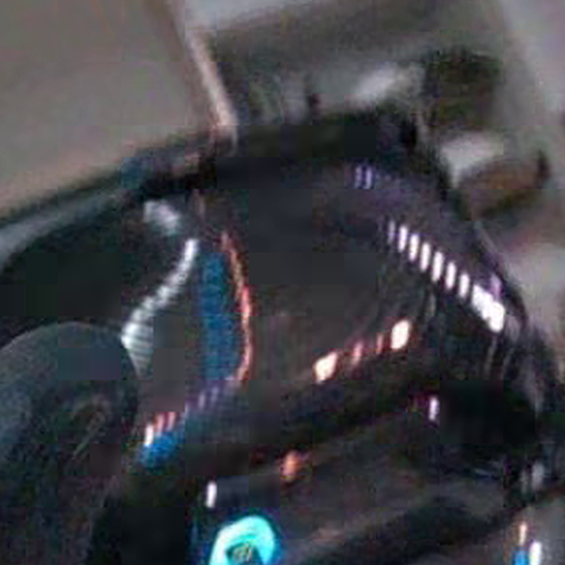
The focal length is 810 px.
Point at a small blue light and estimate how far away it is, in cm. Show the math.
Pixel: (247, 538)
Endpoints: (207, 563), (274, 533)
Size in the image = sqrt((274 - 207)^2 + (563 - 533)^2) = 73 px
Real size: about 5.7 cm
Depth = focal length * real size / size in the image = 810 * 5.7 / 73 = 63.2 cm
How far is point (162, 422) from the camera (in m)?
0.640
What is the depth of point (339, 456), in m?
0.661
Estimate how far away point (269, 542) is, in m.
0.640
